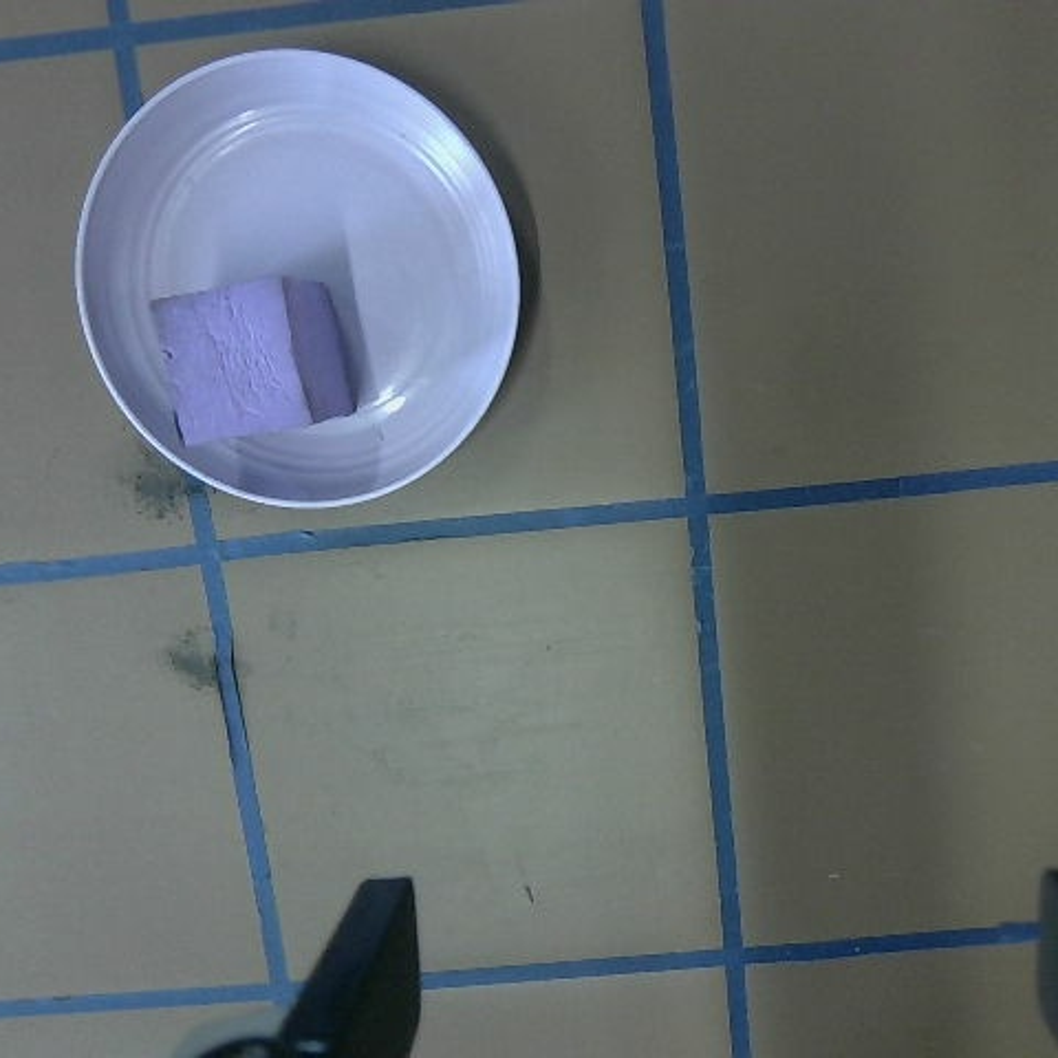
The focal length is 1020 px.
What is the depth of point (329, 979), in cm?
11.7
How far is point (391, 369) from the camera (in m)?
0.477
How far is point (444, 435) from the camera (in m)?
0.461
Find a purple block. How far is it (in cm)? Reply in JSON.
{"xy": [254, 353], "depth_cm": 42.0}
